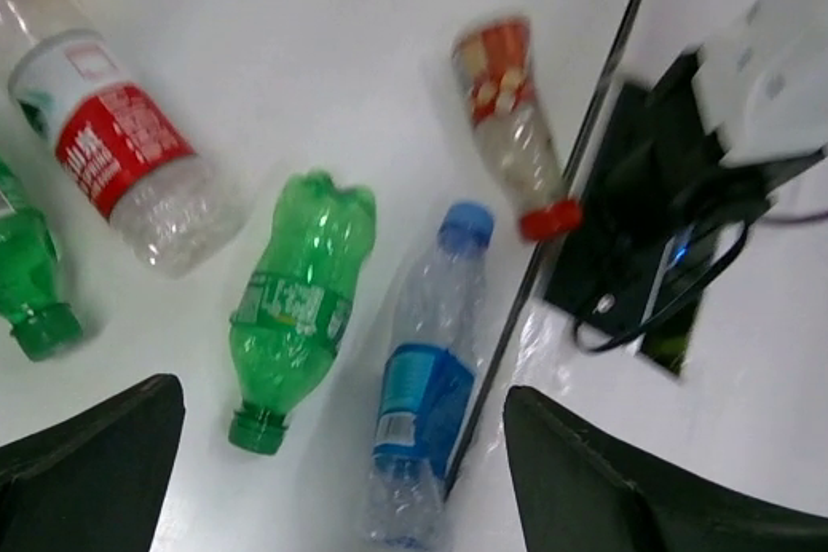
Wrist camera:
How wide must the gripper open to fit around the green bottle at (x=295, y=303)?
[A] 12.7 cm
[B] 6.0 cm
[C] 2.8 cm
B
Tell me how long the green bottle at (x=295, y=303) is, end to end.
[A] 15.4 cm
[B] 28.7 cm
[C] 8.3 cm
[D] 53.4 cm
A
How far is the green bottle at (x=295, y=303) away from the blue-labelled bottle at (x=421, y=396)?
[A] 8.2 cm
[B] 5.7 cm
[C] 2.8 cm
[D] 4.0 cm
A
